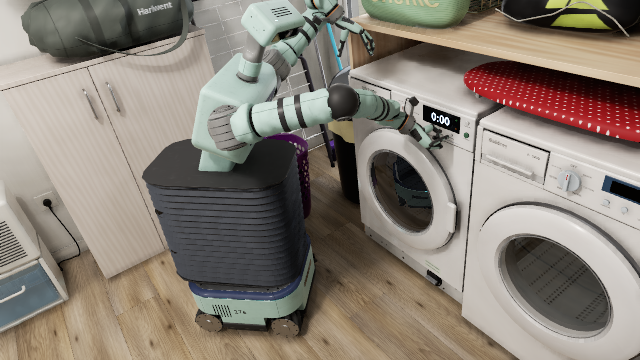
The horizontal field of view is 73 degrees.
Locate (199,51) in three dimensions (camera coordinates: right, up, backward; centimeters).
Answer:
(-53.7, 57.3, -192.8)

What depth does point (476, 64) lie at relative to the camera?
1.562m

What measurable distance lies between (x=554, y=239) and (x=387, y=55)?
3.252ft

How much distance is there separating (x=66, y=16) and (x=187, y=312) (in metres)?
1.254

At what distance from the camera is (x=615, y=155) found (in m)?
0.990

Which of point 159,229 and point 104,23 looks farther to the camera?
point 159,229

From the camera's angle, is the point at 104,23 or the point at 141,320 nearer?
the point at 104,23

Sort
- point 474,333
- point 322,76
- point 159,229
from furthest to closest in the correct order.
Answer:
point 322,76
point 159,229
point 474,333

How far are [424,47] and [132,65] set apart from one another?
121.1 centimetres

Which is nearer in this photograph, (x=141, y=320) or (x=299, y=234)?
(x=299, y=234)

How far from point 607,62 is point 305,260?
3.850 ft

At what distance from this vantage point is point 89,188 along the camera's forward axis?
1883mm

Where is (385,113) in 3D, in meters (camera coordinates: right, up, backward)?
(0.185, 0.188, -1.222)

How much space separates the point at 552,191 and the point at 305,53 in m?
1.859

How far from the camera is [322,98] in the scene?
1.049 metres

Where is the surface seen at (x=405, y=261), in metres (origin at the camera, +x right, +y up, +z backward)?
(0.382, -0.364, -1.930)

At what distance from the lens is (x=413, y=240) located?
67.29 inches

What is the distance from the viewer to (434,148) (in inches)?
52.32

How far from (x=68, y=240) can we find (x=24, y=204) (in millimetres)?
291

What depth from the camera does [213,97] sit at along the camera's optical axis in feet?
3.879

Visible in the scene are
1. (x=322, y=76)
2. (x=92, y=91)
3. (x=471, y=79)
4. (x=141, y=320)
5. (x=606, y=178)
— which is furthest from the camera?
(x=322, y=76)

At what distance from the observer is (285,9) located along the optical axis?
1.190 meters

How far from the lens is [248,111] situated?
1.095 meters
